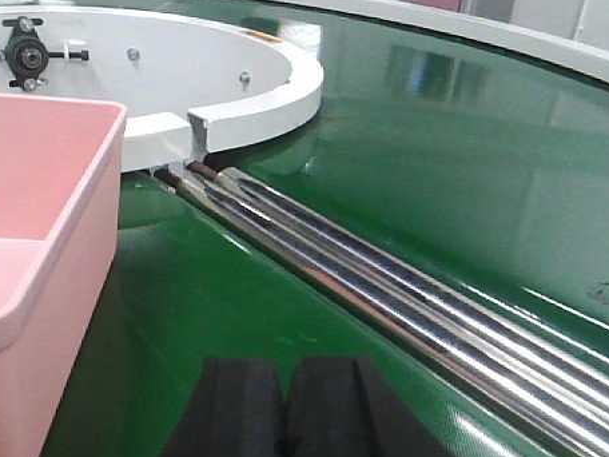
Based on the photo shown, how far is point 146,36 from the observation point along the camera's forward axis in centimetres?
100.1

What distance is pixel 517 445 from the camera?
33.5 cm

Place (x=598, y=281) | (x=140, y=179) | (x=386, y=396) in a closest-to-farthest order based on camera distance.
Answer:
(x=386, y=396) < (x=598, y=281) < (x=140, y=179)

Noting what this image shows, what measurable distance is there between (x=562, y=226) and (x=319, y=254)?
0.737 ft

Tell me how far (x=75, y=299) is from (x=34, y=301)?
8.1cm

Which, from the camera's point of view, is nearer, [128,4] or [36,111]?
[36,111]

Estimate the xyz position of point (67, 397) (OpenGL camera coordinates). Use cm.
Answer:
(-11.7, -8.4, -32.5)

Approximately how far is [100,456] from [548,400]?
0.771 feet

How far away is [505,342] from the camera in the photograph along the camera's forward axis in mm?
408

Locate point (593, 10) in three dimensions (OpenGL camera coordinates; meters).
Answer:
(1.264, 0.958, -2.956)

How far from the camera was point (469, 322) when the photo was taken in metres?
0.424

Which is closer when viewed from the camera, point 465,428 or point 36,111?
point 465,428

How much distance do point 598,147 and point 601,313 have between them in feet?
1.231

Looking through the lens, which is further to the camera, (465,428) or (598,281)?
(598,281)

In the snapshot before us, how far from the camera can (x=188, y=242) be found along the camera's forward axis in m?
0.477

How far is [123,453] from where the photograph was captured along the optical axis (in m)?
0.299

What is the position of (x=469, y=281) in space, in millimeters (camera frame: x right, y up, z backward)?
(117, -37, -473)

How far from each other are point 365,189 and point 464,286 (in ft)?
0.545

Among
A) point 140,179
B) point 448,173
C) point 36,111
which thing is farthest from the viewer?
point 448,173

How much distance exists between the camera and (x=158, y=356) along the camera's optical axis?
36.0 cm

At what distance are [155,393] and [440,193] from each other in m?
0.358

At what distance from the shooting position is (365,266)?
47.2 cm

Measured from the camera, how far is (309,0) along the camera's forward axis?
1421 mm
